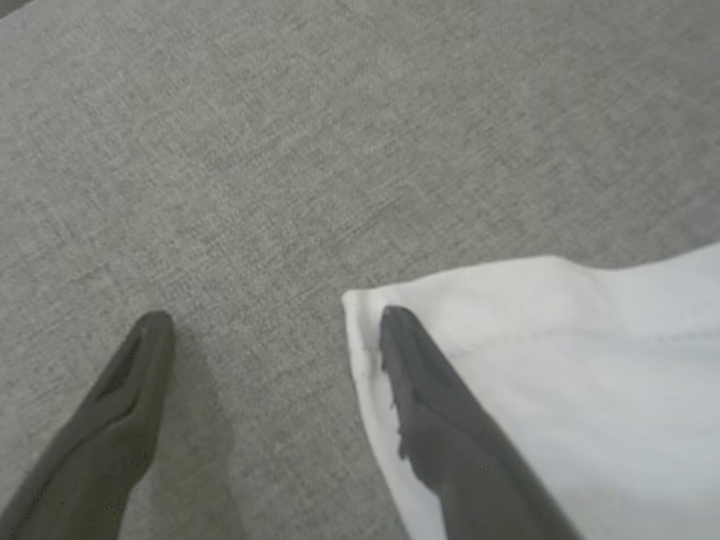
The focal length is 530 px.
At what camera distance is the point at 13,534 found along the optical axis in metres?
0.057

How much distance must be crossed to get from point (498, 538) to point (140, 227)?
3.64 inches

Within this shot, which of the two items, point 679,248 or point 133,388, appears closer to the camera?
point 133,388

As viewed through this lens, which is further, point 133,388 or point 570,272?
point 570,272

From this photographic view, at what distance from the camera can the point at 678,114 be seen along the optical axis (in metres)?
0.136

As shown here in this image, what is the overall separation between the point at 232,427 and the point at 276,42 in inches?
3.77

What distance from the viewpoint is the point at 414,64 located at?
0.440 ft

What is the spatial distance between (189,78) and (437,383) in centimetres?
9.7

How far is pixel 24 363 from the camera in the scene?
10.4 centimetres

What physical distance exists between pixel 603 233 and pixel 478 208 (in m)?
0.027

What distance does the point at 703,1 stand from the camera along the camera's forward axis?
0.483 ft

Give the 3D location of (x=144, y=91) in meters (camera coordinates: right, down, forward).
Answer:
(-0.055, -0.046, 0.127)

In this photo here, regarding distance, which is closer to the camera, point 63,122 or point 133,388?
point 133,388

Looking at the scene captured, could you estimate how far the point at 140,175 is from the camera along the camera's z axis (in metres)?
0.120

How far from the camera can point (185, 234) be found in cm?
11.7

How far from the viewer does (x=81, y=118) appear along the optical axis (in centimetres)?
12.3

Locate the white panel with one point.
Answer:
(715, 406)

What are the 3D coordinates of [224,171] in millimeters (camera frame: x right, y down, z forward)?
(-32, -23, 122)
